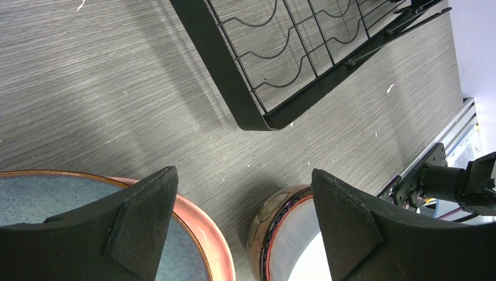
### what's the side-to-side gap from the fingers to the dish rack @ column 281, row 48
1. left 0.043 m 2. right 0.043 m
2.

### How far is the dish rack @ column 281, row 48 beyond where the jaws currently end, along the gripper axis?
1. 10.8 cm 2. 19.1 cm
2.

